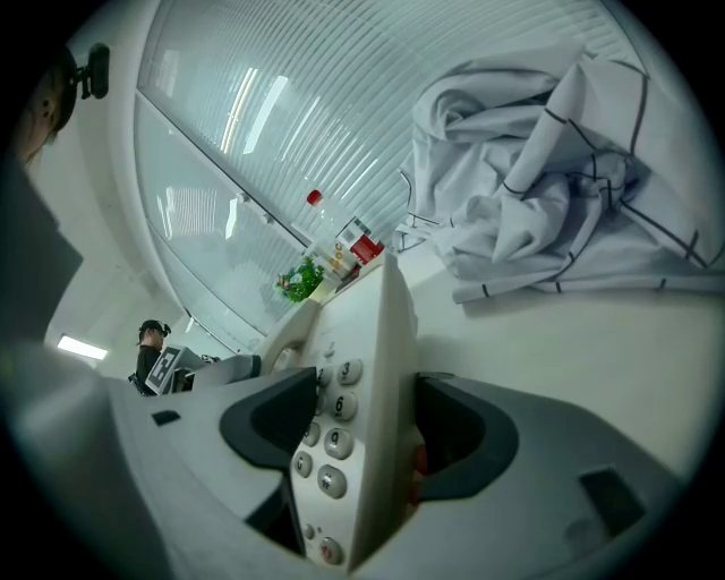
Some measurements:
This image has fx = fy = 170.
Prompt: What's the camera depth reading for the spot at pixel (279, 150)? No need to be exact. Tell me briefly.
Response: The camera is 339 mm from the spot at pixel (279, 150).

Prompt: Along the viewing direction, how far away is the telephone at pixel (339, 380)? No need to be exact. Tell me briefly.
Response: 84 mm from the camera.

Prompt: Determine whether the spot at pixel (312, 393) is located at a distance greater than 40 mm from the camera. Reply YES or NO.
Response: YES.

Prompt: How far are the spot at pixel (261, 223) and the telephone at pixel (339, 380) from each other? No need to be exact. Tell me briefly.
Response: Looks like 600 mm.

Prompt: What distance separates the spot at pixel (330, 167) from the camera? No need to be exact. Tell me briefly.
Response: It's roughly 346 mm from the lens.

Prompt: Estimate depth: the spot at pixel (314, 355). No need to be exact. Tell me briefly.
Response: The depth is 114 mm.

